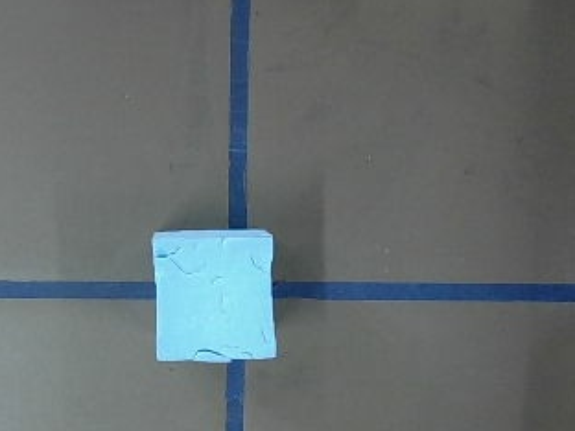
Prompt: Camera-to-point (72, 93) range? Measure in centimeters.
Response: 46

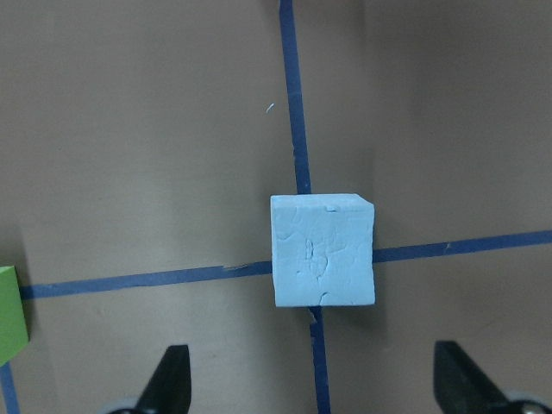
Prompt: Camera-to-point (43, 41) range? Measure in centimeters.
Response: 27

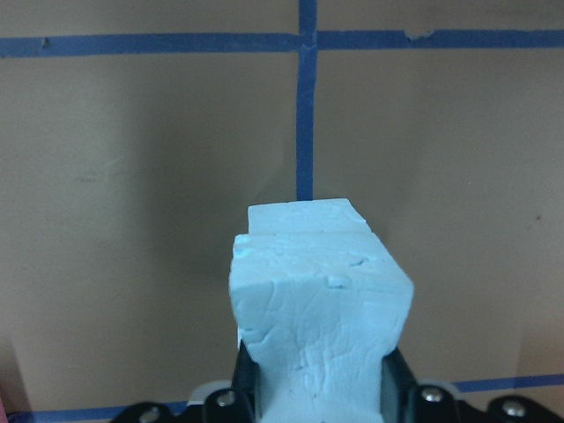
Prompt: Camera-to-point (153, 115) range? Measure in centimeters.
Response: 23

